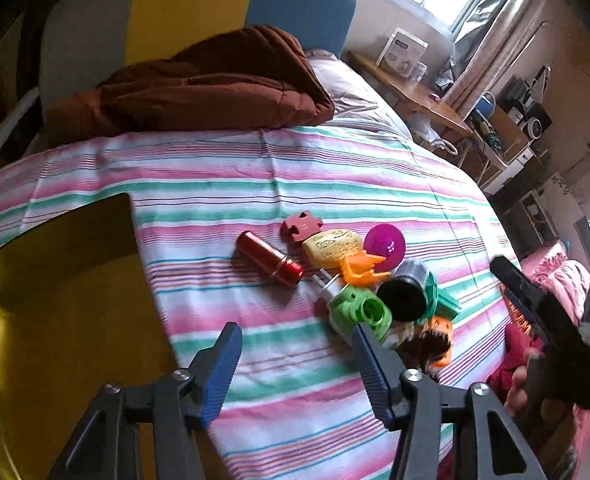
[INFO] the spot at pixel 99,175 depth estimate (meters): 0.24
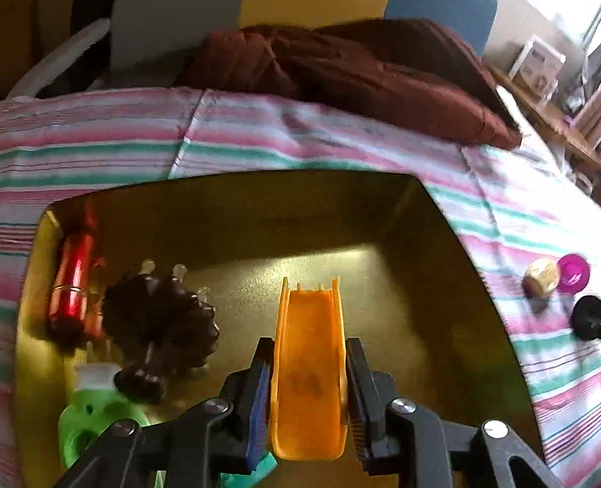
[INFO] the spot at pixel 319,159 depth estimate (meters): 0.30
